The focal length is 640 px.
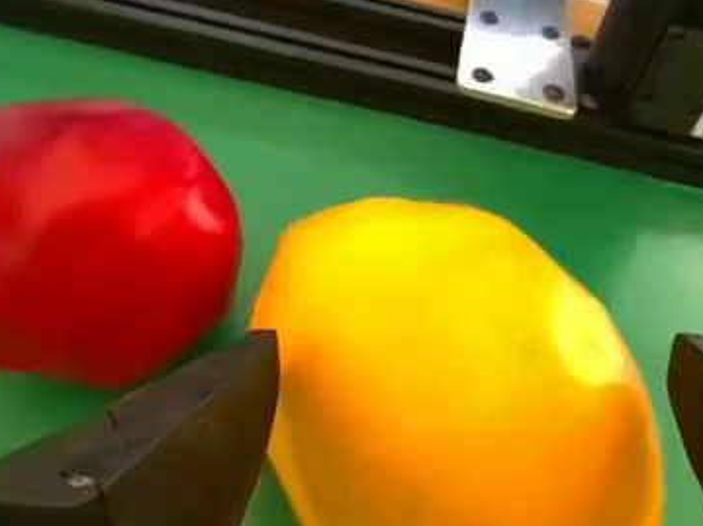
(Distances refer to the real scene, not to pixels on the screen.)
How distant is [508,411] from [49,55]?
9.51 inches

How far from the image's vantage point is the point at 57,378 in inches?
6.12

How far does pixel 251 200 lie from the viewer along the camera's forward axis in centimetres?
21.9

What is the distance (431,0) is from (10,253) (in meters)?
0.266

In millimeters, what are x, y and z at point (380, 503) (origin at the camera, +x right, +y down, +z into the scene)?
(5, 38, 101)

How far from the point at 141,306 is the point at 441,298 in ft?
0.227

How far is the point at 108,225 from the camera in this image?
137 millimetres

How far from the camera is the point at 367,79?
256 millimetres

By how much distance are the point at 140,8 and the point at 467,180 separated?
15.2 centimetres

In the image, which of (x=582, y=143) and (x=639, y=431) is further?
(x=582, y=143)

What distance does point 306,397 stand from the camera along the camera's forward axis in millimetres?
114

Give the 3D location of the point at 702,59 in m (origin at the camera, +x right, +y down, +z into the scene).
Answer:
(0.134, -0.078, 0.227)

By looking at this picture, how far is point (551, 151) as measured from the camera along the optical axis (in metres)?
0.257

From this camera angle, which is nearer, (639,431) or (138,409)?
(138,409)

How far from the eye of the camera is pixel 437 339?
104 mm

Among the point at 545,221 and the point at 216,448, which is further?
the point at 545,221

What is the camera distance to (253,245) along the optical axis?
20.5 centimetres

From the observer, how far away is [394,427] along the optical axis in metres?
0.100

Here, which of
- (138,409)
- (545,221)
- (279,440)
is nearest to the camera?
(138,409)

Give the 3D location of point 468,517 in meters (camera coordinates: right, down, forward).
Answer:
(0.018, 0.038, 0.094)

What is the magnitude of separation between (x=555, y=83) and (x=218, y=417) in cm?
22.5

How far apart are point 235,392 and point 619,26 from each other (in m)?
0.229

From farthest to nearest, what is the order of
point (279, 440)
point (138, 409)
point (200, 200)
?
point (200, 200), point (279, 440), point (138, 409)
